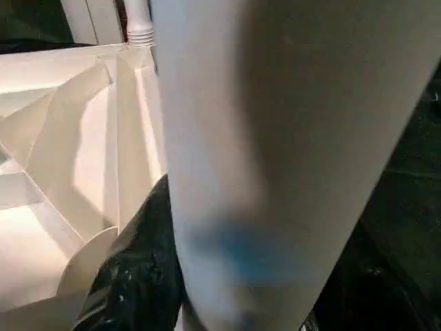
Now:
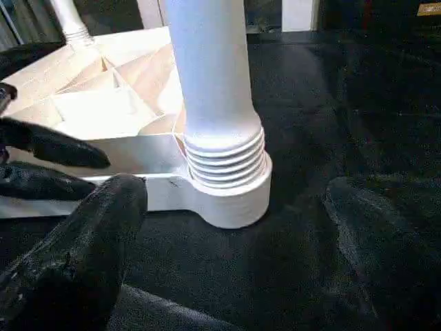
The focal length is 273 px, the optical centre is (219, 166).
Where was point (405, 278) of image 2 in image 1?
on the gripper
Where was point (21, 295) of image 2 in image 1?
on the gripper
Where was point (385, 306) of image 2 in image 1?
on the gripper
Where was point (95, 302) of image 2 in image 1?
on the gripper
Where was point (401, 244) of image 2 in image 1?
on the gripper
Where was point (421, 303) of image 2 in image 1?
on the gripper
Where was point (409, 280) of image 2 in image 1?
on the gripper
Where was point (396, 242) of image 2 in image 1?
on the gripper
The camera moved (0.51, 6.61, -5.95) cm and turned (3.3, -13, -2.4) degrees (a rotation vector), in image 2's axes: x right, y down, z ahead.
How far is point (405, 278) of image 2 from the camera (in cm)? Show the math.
Match in image 1: it moves with the camera, so can't triangulate
Depth by eye: about 6.4 cm
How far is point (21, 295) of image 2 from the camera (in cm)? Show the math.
Match in image 1: it moves with the camera, so can't triangulate
Depth by eye: about 5.0 cm
